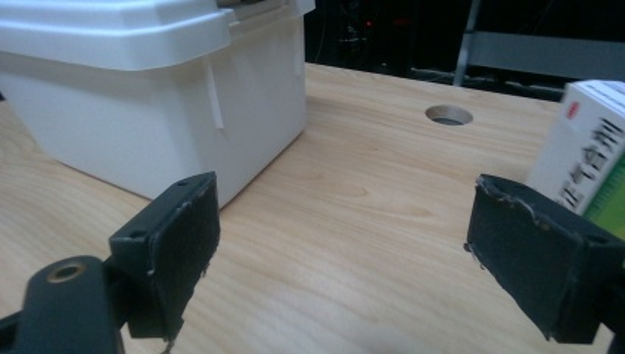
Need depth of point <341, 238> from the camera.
8 inches

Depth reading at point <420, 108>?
14 inches

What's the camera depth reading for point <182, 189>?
3 inches

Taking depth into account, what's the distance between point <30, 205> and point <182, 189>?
10 inches

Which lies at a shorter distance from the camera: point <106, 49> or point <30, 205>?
point <106, 49>

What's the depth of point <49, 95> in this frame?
9 inches

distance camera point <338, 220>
9 inches

